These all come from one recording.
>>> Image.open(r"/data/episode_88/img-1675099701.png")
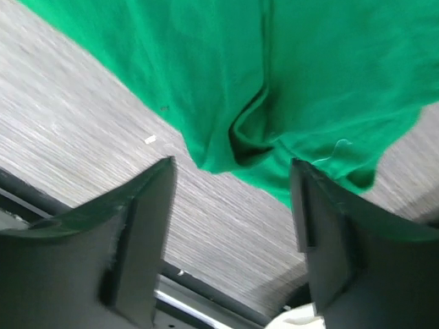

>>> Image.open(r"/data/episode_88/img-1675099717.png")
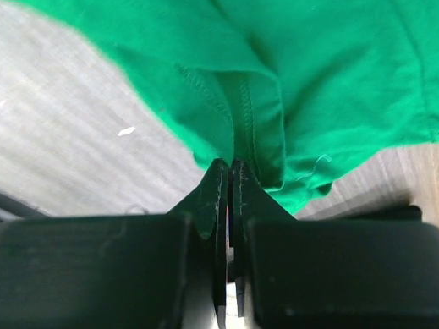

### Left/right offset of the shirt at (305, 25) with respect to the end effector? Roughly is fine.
Right: 0.03 m.

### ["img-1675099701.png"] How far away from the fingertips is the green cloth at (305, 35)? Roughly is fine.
About 0.07 m.

